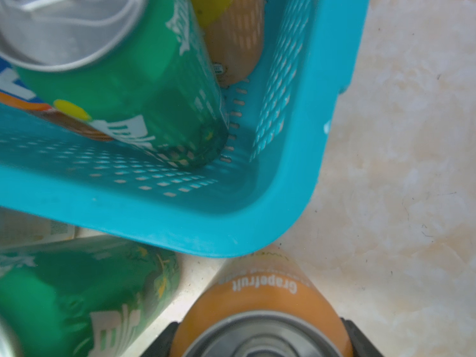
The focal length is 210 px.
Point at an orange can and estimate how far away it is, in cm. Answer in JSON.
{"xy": [262, 329], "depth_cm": 6.5}
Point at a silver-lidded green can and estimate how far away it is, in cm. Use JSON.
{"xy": [110, 59], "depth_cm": 6.1}
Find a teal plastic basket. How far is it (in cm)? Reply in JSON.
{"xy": [217, 210], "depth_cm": 7.6}
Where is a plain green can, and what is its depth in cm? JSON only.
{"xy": [61, 301], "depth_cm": 7.9}
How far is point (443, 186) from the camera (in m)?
0.17
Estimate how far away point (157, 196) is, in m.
0.08
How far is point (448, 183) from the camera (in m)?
0.17
